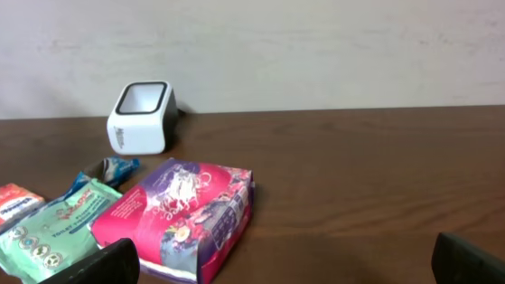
What sign is the teal packet at (51,241)'s horizontal offset from centre if rightward counts as positive, positive or negative?
Answer:
negative
If the gripper visits the teal packet at (51,241) and then comes home, is the homeward part of the trip rightward as seen from the wrist camera?
Answer:
yes
